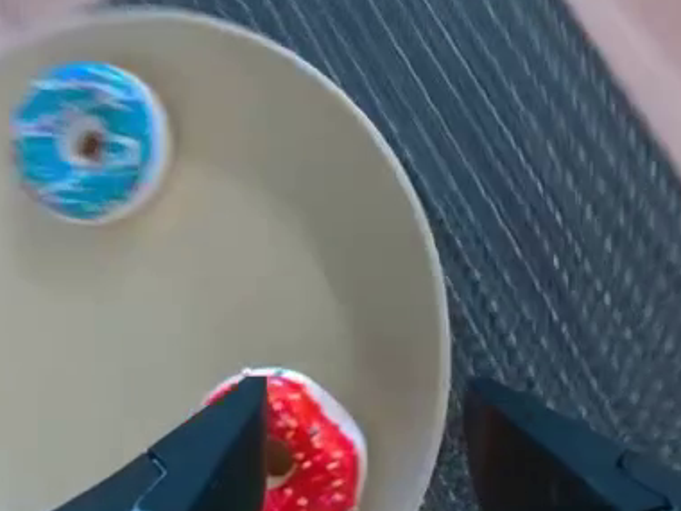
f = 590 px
To carry something from the red sprinkled donut at (294, 472) over to the blue donut at (88, 140), which direction in the camera image does the arm travel, right or left?
Answer:
left
After a 90-degree clockwise rotation of the image, is the red sprinkled donut at (294, 472) positioned below or above the blue donut at (88, 140)?
Answer:
below
